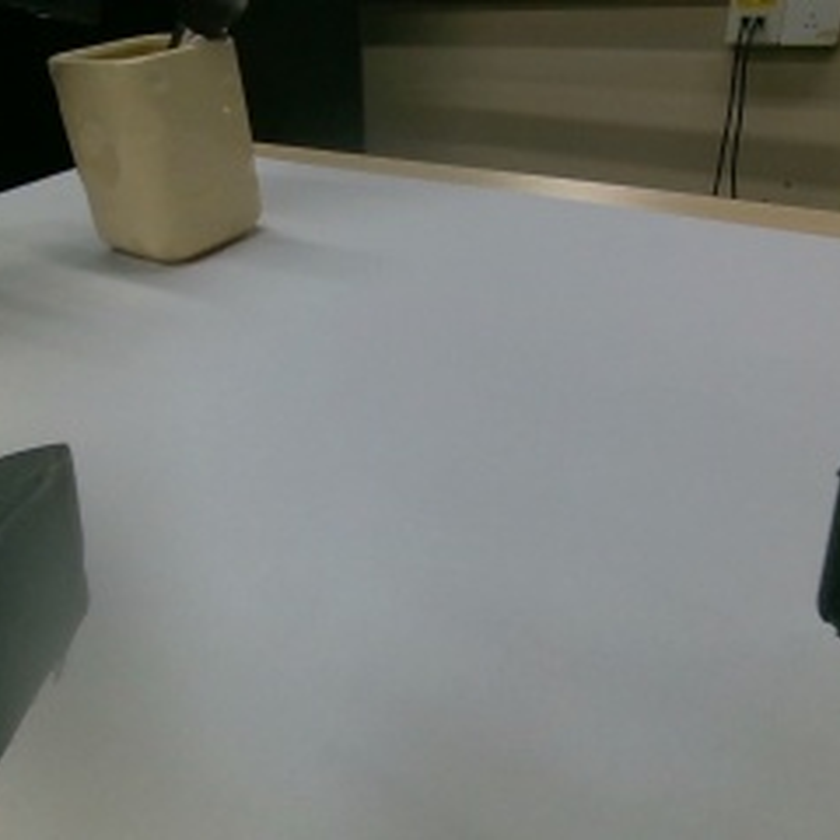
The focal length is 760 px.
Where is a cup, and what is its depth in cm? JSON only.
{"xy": [152, 103], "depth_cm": 38.3}
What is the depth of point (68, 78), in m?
0.394
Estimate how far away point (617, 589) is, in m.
0.201
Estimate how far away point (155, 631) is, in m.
0.204
